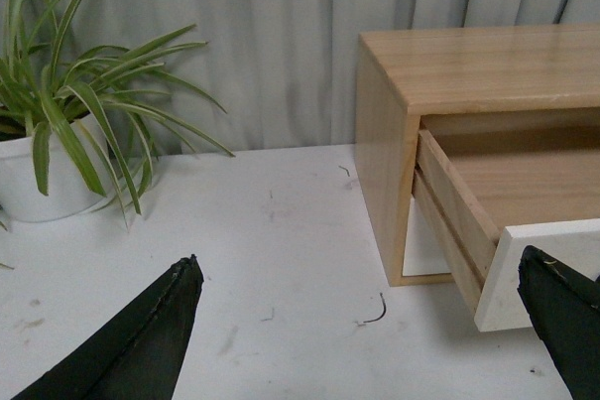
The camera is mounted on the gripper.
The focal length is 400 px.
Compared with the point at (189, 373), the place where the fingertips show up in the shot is higher.
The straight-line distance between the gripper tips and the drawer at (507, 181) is 32 cm.
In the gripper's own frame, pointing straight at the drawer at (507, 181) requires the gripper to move down.
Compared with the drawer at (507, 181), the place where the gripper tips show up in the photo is lower.
